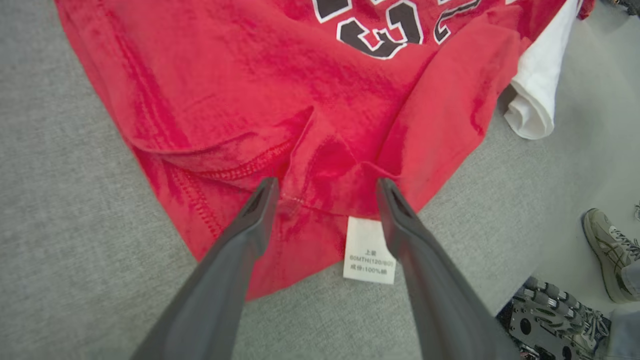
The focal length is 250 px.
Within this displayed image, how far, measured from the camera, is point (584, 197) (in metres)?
0.24

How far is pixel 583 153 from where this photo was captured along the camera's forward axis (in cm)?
24.9

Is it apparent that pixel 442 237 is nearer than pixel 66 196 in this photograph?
No

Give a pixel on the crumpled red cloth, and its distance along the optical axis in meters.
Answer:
(325, 170), 0.135 meters

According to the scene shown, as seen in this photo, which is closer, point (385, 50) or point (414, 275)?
point (414, 275)

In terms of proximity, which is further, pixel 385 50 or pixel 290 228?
pixel 385 50

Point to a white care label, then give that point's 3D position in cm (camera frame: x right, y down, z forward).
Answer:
(368,250), at (2.6, 4.2, 12.7)

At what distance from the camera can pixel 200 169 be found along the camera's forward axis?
11.5 cm

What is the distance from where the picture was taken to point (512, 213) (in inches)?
7.46

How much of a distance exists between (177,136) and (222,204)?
0.136ft

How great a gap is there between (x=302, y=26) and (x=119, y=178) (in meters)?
0.13

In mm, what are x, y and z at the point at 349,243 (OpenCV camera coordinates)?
(16, 38, 128)

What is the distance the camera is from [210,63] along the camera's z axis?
0.14m

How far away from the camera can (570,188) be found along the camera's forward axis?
0.751ft

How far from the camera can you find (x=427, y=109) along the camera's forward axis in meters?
0.15

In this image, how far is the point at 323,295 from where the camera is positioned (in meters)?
0.13

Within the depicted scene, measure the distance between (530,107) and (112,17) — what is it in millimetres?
288

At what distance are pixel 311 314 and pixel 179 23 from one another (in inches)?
6.79

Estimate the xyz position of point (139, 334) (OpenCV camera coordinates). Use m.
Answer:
(-0.076, 0.069, 0.098)
